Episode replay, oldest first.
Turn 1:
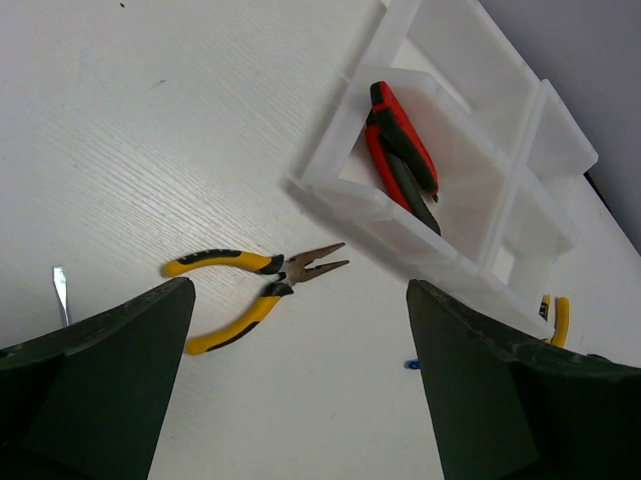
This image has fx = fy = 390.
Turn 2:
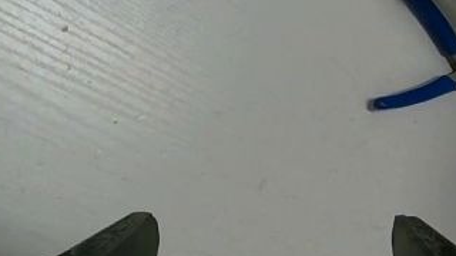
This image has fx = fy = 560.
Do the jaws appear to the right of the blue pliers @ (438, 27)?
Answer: no
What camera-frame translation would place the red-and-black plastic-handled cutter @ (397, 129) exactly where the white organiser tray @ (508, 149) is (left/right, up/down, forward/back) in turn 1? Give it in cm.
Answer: 12.8 cm right, then 0.1 cm down, then 6.4 cm forward
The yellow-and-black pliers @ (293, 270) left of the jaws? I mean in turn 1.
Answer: yes
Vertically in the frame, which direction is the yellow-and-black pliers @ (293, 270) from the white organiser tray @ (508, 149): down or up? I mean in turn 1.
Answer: down
